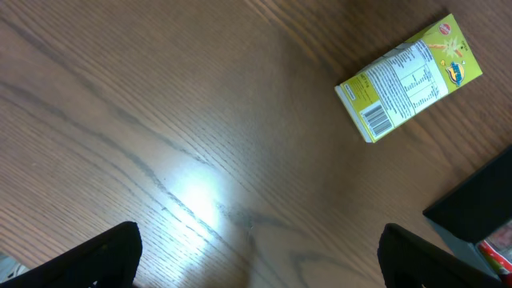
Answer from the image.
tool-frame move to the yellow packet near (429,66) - Right 19.2 centimeters; up 2.4 centimeters; forward 22.6 centimeters.
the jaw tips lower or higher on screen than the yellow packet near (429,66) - Lower.
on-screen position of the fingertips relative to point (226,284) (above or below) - Above.
